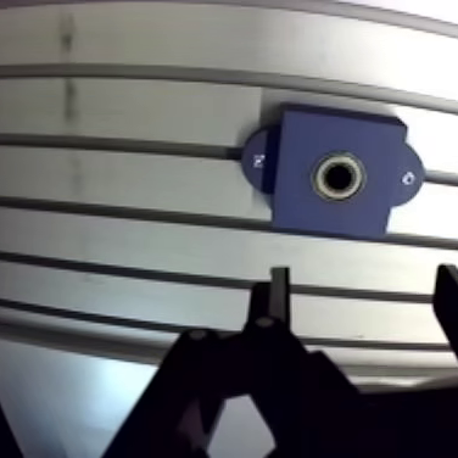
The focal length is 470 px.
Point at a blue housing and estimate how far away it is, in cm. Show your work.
Location: (305, 210)
Edge pixels: (240, 162), (425, 180)
Size in the image = sqrt((425 - 240)**2 + (180 - 162)**2) = 186 px
Physical size ~ 12.0 cm
Distance from the camera = focal length * physical size / size in the image = 470 * 12.0 / 186 = 30.3 cm
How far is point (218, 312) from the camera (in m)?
0.358
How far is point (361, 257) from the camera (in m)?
0.336
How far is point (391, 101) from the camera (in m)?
0.288
